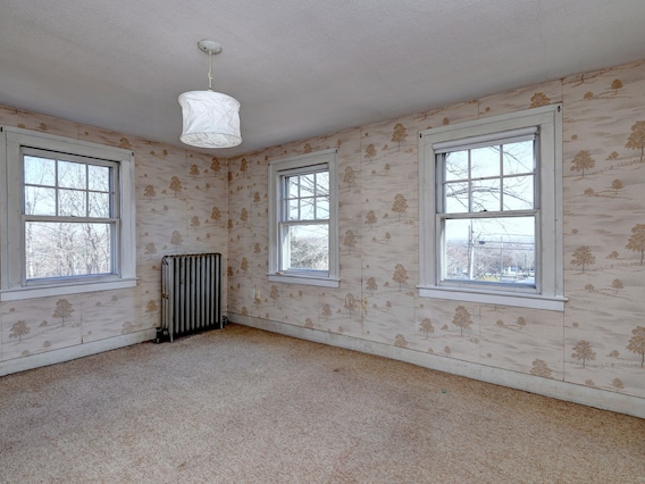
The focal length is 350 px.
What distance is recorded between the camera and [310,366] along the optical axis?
10.9 feet

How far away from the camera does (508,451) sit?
6.47ft

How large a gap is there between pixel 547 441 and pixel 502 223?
1.61m

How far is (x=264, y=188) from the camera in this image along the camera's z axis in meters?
4.64

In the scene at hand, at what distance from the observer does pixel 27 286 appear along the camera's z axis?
11.1 feet

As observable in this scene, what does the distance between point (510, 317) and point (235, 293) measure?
3.50m

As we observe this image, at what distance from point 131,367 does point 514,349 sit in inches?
134

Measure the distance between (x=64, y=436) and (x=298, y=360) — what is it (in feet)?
6.06

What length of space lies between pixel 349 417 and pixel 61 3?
2.87 m

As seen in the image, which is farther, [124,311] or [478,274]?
[124,311]

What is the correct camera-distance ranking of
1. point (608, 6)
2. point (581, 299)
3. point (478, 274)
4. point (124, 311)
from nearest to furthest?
point (608, 6) → point (581, 299) → point (478, 274) → point (124, 311)

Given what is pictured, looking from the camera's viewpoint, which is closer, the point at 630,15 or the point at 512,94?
the point at 630,15

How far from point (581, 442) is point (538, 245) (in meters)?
1.34

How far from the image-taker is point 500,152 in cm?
294

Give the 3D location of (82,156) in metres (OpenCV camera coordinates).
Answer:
(-2.50, -0.89, 3.78)

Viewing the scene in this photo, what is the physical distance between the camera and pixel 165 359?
3587 mm

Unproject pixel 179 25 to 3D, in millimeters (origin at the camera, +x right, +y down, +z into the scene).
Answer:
(-790, -1203, 1996)

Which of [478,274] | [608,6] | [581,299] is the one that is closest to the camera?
[608,6]

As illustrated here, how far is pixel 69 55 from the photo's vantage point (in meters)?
2.32

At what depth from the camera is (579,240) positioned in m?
2.53

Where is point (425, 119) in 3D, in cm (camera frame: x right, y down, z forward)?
(96, -114, 328)

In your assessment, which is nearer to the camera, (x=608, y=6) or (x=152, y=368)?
(x=608, y=6)

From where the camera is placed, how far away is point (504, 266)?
294 cm
